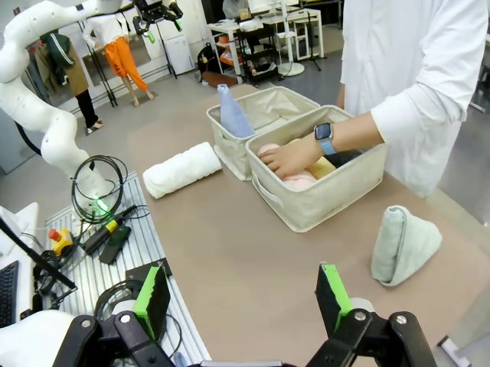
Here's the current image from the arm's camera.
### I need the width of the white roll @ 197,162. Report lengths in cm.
8.7 cm.

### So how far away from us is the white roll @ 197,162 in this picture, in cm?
74.4 cm.

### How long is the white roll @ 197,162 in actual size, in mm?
210 mm.

